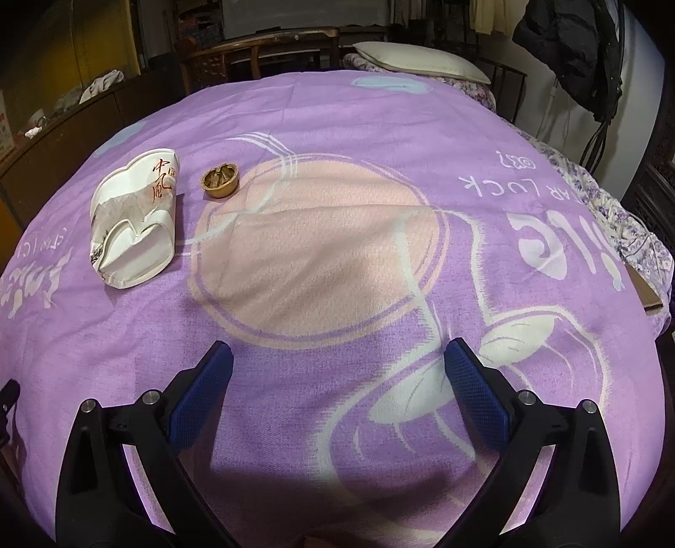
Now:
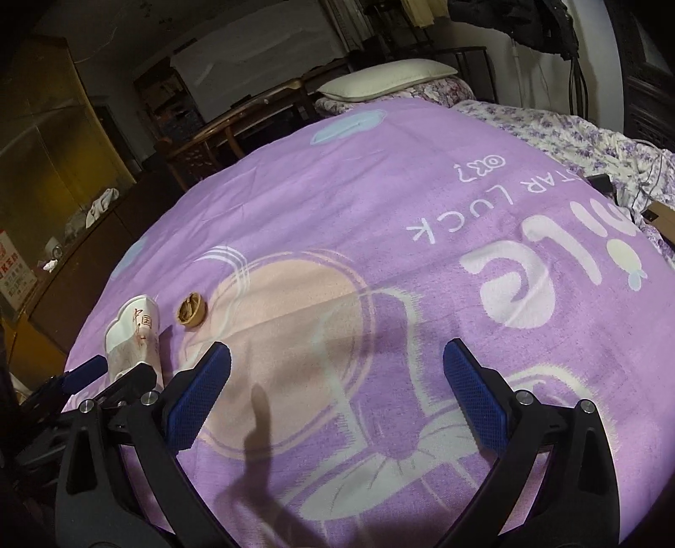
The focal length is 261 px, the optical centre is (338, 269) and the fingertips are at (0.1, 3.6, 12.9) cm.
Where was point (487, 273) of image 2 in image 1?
[523, 233]
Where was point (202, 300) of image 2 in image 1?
[237, 173]
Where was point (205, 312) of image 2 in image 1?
[236, 187]
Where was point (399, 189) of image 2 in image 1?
[452, 148]
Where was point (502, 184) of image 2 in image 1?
[533, 180]
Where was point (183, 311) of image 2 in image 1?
[208, 180]
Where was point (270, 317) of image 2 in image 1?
[332, 204]
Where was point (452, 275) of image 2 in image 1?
[503, 221]
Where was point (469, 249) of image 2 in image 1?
[509, 211]
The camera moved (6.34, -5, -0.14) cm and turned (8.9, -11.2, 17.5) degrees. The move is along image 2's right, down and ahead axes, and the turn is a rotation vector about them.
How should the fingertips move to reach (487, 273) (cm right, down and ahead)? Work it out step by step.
Match in image 1: (523, 233)
Lens distortion: too large to triangulate
Depth by eye ≈ 12.8 cm
Right of the camera ≈ 8.2 cm
Down from the camera ≈ 0.2 cm
Offset = (right, down, depth) - fingertips = (8.2, 0.2, 12.8) - (0.1, 3.6, 12.9) = (8.1, -3.4, -0.1) cm
Between the fingers? no
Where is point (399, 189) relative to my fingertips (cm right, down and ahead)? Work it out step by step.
Match in image 1: (452, 148)
Lens distortion: too large to triangulate
Depth by eye ≈ 21.7 cm
Right of the camera ≈ 5.3 cm
Down from the camera ≈ -7.0 cm
Offset = (right, down, depth) - fingertips = (5.3, -7.0, 21.7) - (0.1, 3.6, 12.9) = (5.2, -10.6, 8.8) cm
Between the fingers? no
